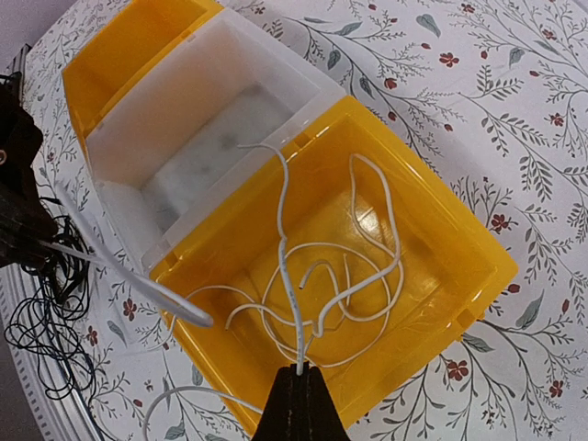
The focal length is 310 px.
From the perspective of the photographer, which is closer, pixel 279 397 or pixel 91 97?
pixel 279 397

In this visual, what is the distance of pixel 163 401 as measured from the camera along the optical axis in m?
0.22

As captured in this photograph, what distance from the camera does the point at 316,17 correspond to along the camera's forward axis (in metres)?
0.26

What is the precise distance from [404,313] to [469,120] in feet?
0.50

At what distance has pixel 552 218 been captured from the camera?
17.9 centimetres

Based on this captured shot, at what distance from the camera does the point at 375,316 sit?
7.56 inches

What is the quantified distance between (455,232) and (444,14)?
23.4 cm

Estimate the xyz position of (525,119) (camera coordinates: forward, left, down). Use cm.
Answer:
(19.7, -18.5, -7.9)

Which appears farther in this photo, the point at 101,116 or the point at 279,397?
the point at 101,116

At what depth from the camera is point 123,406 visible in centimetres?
22.5

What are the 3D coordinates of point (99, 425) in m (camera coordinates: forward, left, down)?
(0.226, 0.199, 0.211)

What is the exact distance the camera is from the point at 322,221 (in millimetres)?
214

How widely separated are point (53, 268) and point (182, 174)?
0.639ft

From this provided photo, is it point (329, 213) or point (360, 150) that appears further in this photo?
point (329, 213)

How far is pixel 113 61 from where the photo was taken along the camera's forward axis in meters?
0.25

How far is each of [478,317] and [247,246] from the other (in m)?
0.13

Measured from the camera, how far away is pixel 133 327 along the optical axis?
9.32 inches
